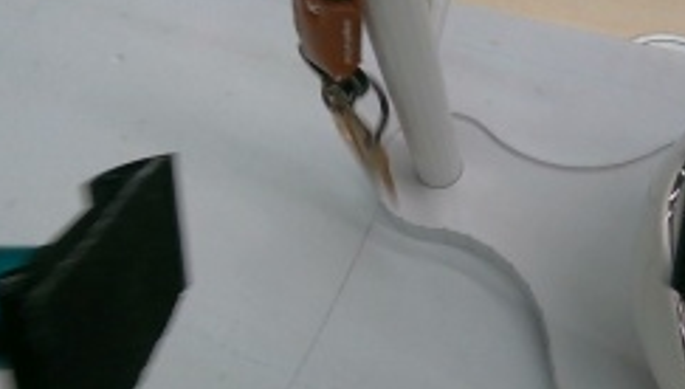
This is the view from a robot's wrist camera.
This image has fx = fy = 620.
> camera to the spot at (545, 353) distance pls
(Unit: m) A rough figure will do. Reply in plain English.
The depth of the spot at (545, 353) is 0.24 metres.
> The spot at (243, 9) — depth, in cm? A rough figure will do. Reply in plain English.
The z-distance from the camera to the spot at (243, 9) is 36 centimetres.
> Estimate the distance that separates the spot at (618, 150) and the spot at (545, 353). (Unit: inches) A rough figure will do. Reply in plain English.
A string stretched from the spot at (618, 150) to the spot at (545, 353) would measure 4 inches.
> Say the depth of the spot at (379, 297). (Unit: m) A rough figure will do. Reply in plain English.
The spot at (379, 297) sits 0.26 metres from the camera.
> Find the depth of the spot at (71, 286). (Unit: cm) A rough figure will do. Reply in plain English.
From the lens, the spot at (71, 286) is about 7 centimetres away.
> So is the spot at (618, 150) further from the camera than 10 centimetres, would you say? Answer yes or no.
Yes
